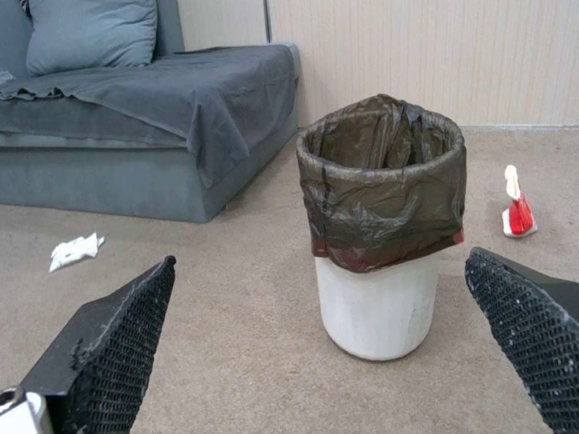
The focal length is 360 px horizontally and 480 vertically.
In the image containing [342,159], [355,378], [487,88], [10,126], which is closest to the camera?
[355,378]

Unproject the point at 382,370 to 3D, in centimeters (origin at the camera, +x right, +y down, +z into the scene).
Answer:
(14.9, 18.4, 57.2)

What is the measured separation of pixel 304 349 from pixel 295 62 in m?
1.07

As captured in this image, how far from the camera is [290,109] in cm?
142.9

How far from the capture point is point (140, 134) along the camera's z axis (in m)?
0.99

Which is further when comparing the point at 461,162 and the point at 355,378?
the point at 355,378

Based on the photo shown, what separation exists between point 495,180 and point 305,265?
2.050 feet

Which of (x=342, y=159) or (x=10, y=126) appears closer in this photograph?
(x=342, y=159)

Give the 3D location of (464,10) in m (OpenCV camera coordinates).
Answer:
(0.616, -0.545, 1.286)

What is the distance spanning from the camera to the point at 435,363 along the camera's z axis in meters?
0.57

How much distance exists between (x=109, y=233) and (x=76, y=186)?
23.2 cm

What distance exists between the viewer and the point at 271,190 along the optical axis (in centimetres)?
117.3

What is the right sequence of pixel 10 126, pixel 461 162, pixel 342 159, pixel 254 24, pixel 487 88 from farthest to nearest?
pixel 254 24
pixel 487 88
pixel 10 126
pixel 342 159
pixel 461 162

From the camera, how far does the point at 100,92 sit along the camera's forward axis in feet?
3.29

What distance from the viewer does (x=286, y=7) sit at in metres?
1.49

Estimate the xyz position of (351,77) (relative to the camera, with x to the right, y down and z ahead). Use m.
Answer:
(0.255, -0.428, 1.499)

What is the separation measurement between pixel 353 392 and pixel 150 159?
0.76 m

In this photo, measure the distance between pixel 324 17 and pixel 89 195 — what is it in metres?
0.99

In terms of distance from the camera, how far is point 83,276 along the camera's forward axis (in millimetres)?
896

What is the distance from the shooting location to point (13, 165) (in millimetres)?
1255

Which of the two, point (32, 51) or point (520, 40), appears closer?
point (520, 40)

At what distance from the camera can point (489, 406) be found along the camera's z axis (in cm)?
49.9

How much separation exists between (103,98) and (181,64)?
357 millimetres
